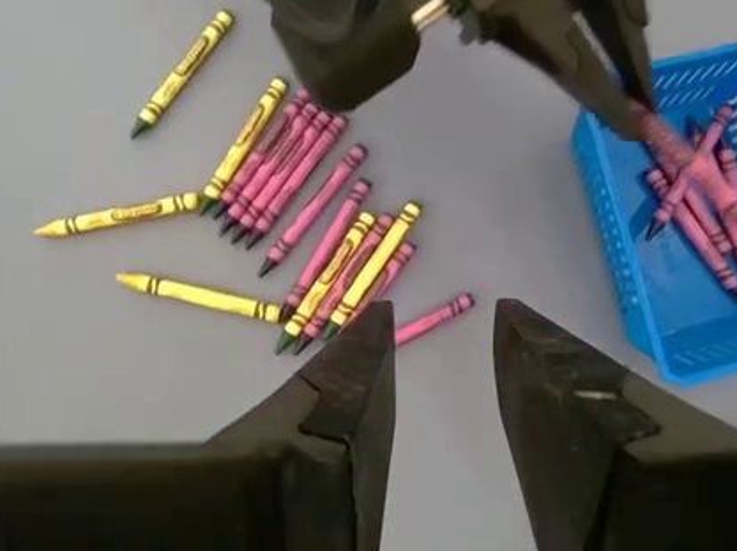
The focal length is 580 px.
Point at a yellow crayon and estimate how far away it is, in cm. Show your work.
Pixel: (218, 27)
Opposite edges: (132, 136), (228, 14)
Size in pixels = sqrt((228 - 132)**2 + (136 - 14)**2) = 155 px
True size ~ 8.9 cm
Distance from the camera = focal length * true size / size in pixels = 580 * 8.9 / 155 = 33.3 cm
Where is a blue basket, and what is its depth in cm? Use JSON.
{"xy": [706, 336], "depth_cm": 30.0}
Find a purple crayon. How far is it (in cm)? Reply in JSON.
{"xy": [455, 309], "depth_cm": 31.1}
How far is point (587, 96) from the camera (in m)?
0.21
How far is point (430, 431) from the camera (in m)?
0.31
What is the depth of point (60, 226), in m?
0.31
